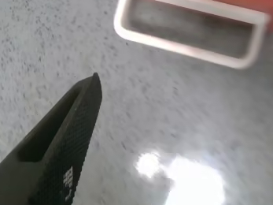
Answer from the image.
The z-distance from the camera to point x=16, y=76 is 14.0 inches.
Point x=138, y=202 is at a depth of 12.6 inches.
Point x=98, y=131 lies at roughly 12.9 inches from the camera.
From point x=192, y=173 to point x=16, y=76 it is 10.0 inches.
